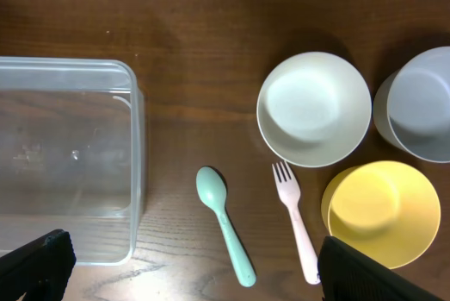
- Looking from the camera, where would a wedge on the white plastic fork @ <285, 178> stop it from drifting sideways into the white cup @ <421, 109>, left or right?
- right
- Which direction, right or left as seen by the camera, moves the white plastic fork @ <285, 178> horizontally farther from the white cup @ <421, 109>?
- left
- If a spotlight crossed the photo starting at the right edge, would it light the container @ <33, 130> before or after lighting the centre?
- after
